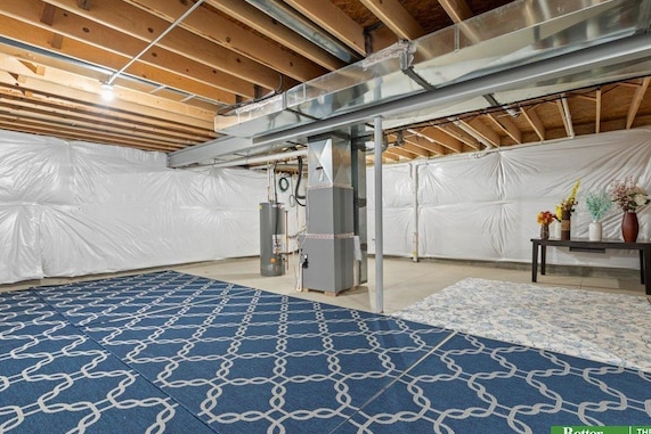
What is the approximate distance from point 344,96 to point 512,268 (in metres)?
5.09

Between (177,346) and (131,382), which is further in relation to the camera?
(177,346)

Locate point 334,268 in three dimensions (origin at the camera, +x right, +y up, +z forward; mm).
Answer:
(119, -661, 4132)

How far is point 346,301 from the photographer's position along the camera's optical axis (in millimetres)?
3916

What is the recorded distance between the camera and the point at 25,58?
2995 mm

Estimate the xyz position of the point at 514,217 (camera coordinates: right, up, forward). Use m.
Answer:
(3.57, 0.00, 6.06)

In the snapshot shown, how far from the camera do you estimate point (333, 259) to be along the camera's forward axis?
13.6 ft

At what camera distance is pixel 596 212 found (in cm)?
462

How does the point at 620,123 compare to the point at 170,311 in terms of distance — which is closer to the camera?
the point at 170,311

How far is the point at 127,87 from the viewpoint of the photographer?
3656 mm

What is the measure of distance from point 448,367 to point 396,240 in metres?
5.69

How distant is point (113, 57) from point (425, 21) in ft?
9.34

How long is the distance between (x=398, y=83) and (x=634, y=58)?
155 centimetres

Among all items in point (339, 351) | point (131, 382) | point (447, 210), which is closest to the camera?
point (131, 382)

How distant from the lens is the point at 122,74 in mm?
3147

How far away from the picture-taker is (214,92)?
386cm

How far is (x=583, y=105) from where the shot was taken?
15.2ft

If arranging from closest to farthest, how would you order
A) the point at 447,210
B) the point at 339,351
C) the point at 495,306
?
the point at 339,351, the point at 495,306, the point at 447,210

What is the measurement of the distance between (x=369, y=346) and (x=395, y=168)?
19.2ft

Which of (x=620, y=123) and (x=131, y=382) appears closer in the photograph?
(x=131, y=382)

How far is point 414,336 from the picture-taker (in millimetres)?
2710

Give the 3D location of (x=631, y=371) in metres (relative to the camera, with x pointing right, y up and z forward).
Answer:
(1.93, -0.98, 2.02)

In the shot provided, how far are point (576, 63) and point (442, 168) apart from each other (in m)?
4.81
